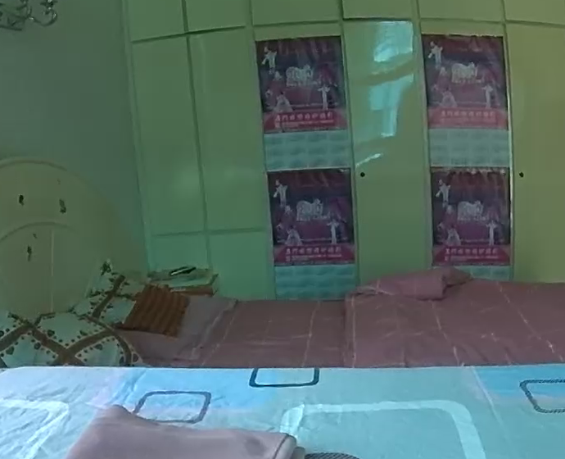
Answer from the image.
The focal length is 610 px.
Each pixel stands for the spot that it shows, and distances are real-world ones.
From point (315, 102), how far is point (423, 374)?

Just about 2.1 metres.

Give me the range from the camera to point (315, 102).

Depth: 2.8 metres.

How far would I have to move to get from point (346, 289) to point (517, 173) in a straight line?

Straight line: 1.0 metres.

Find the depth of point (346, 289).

Somewhere near 2.9 metres.

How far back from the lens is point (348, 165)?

Approximately 2.8 metres.

